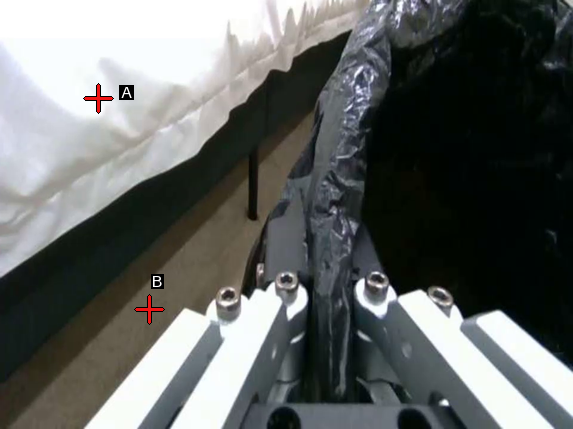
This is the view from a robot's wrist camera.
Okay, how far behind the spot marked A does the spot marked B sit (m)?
0.357 metres.

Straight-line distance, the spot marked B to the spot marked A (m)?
0.437 metres.

